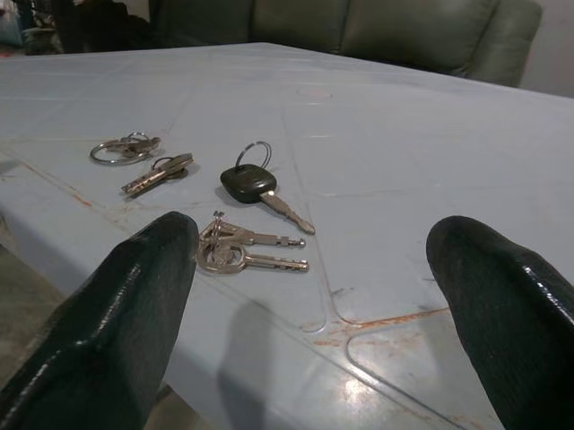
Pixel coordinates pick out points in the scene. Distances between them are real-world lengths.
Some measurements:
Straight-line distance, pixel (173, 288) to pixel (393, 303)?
11.3 cm
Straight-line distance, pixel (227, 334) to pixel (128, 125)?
25.1 cm
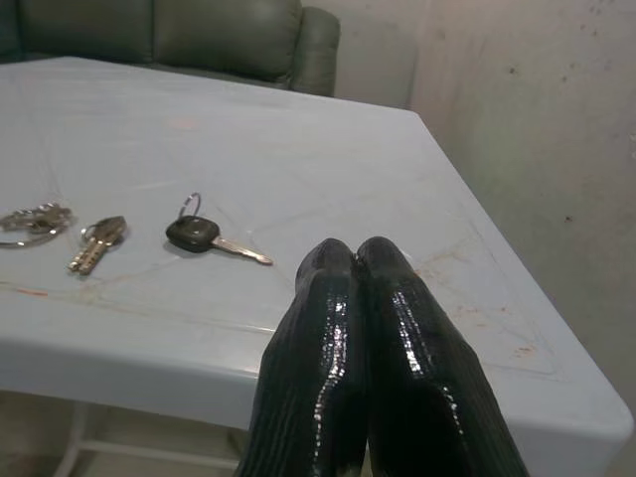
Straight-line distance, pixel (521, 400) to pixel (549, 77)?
82.3 cm
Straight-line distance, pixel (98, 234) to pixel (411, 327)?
25.8 cm
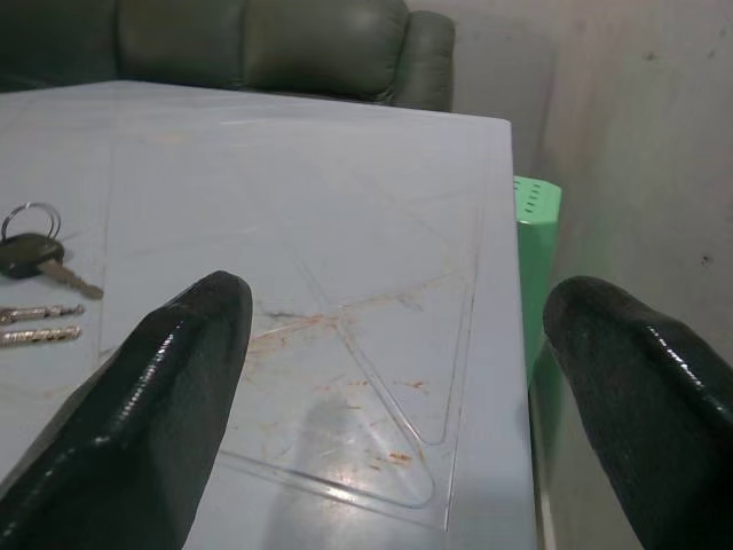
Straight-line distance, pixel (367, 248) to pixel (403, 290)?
5.7 cm
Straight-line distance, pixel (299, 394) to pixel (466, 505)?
7.2 cm
